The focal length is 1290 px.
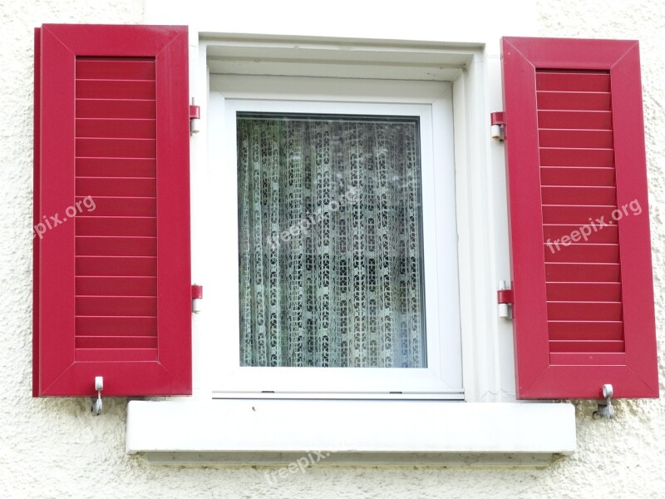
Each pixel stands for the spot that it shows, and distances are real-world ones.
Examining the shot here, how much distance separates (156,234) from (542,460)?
1.31 meters

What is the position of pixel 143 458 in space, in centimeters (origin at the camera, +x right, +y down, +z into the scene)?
(-54, 60, 367)

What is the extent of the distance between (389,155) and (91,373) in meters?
1.24

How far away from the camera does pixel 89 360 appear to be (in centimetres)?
362

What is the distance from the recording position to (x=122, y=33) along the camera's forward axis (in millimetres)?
3834

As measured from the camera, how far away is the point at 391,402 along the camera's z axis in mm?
3773

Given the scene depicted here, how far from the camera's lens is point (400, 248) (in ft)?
13.6

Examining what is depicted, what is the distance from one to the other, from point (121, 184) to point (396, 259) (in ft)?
3.08

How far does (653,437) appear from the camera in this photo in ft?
12.8

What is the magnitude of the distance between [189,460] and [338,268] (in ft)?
2.69

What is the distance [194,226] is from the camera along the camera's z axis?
383cm

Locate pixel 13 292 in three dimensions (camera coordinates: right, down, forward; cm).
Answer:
(-93, 12, 375)

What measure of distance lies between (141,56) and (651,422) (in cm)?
189

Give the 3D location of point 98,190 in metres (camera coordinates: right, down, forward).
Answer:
(-0.68, -0.17, 3.73)

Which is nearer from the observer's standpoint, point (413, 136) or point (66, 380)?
point (66, 380)

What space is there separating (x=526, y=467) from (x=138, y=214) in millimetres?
1363

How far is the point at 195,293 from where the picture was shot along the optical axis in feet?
12.4

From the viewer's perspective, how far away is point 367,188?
4184mm

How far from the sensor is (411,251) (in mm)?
4152
